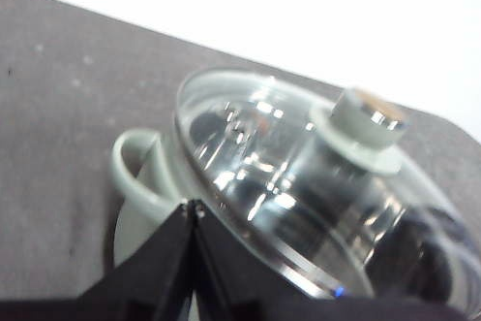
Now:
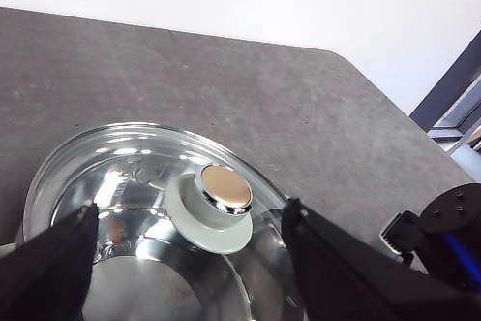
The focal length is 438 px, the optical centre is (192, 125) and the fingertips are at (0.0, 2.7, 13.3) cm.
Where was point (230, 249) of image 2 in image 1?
[383, 169]
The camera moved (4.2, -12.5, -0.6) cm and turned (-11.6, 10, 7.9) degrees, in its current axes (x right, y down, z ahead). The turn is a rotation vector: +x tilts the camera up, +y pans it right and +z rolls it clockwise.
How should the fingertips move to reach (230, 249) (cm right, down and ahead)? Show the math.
In image 1: (383, 169)
Lens distortion: small
With the camera's turn undone = (383, 169) rotated by (11.6, -10, -7.9) degrees = (296, 60)
Parallax in y = 60 - 249 = -189 px
Pixels from centre = 60 - 125 = -65 px
Depth = (focal length * move down - pixels from centre * move ahead) / parallax = (438 * (-12.5) - (-65) * (-0.6)) / (-189) = (-5475 - 39) / (-189) = -5514 / (-189) = 29.2 cm
Right of the camera = (x - centre x) * depth / focal length = (230 - 192) * 29.2 / 438 = 2.5 cm
Down from the camera = (y - centre y) * depth / focal length = (249 - 125) * 29.2 / 438 = 8.3 cm
Offset = (right, down, depth) - fingertips = (2.5, 8.3, 29.2) - (0.0, 2.7, 13.3) = (2.5, 5.6, 15.9) cm
Between the fingers? no
